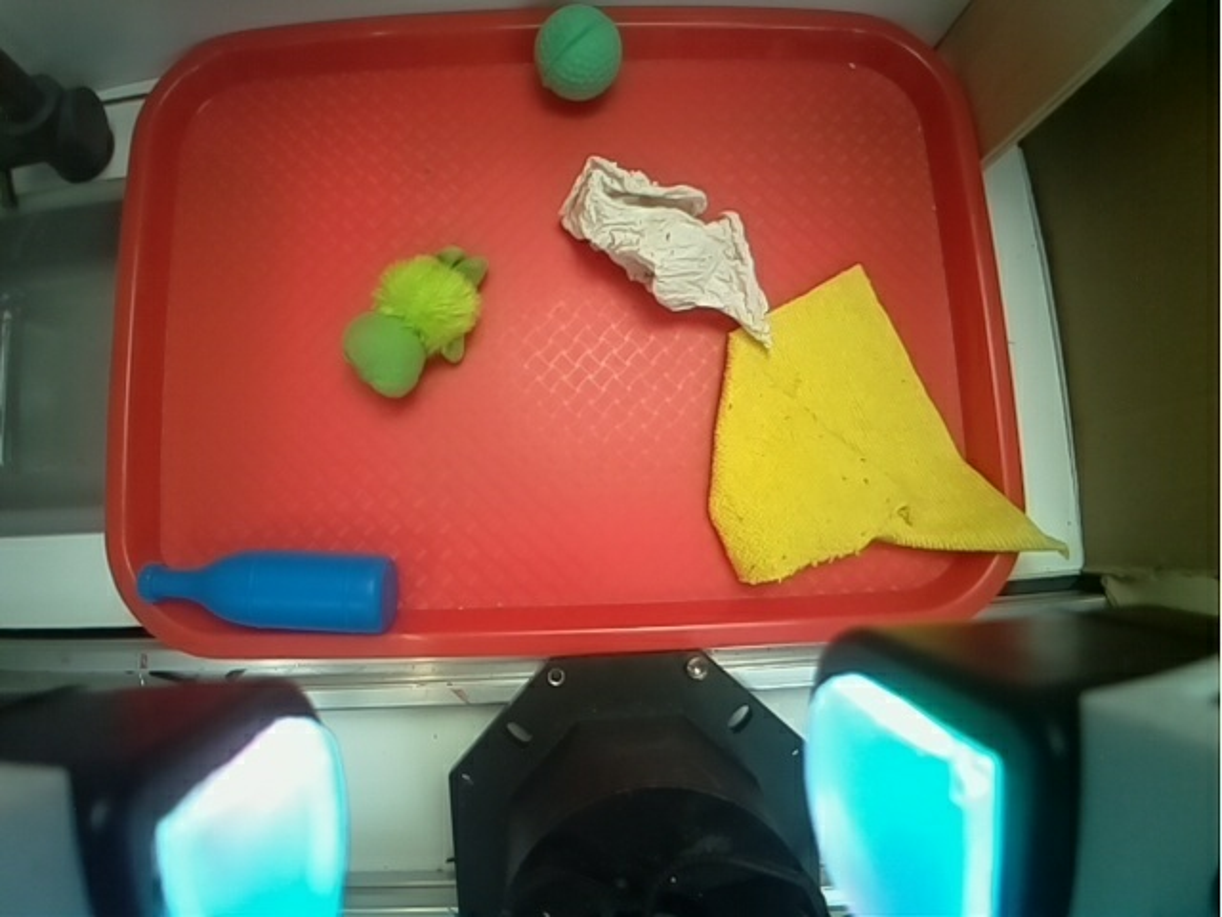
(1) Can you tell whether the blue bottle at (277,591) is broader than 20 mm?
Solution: yes
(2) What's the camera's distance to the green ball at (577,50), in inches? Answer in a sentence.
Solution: The green ball at (577,50) sits 11.2 in from the camera.
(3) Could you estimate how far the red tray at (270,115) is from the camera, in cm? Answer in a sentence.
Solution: The red tray at (270,115) lies at roughly 31.0 cm from the camera.
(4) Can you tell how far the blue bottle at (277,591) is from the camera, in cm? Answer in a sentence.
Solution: Relative to the camera, the blue bottle at (277,591) sits at a depth of 25.6 cm.
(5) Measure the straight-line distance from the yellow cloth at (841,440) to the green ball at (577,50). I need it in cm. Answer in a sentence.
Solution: Measured point to point, the yellow cloth at (841,440) and the green ball at (577,50) are 21.7 cm apart.
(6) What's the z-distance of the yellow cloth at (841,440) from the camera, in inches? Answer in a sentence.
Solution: The yellow cloth at (841,440) is at a depth of 11.1 in.
